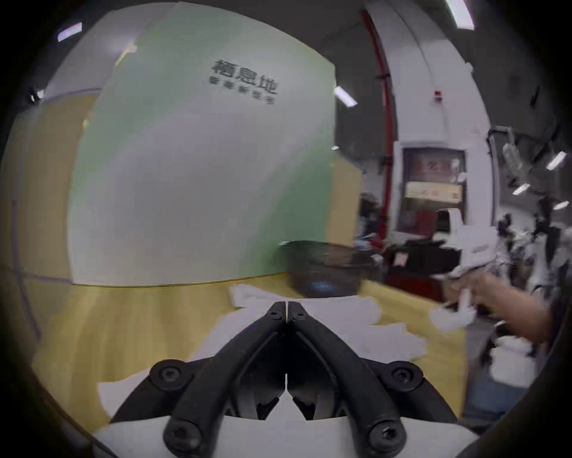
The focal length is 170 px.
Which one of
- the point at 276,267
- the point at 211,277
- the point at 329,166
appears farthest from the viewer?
the point at 329,166

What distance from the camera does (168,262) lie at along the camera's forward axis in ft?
1.48

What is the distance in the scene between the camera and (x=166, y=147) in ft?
1.31

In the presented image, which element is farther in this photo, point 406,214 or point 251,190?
point 406,214

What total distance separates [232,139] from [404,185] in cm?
126.5

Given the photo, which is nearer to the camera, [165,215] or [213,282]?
[165,215]

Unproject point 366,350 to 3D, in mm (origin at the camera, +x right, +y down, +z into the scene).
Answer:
(153, 232, 247)

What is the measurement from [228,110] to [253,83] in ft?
0.65

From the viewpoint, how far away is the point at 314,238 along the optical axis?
33.61 inches

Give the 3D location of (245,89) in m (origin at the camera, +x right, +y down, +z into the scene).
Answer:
(-0.164, -0.566, 0.522)

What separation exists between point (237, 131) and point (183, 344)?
66.0cm

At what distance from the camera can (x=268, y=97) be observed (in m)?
0.59

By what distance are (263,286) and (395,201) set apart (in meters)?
1.20

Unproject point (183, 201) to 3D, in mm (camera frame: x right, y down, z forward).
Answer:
(-322, -88, 466)

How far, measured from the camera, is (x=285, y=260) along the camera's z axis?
753 mm

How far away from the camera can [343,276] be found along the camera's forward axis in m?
0.49

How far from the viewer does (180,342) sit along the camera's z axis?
252 mm

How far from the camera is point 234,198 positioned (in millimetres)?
574

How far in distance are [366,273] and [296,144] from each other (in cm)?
60.9

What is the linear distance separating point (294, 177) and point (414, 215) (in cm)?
100.6

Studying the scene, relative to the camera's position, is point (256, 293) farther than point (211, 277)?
No

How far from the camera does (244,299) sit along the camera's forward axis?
1.428 ft

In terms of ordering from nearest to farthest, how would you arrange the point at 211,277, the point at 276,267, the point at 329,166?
the point at 211,277 → the point at 276,267 → the point at 329,166
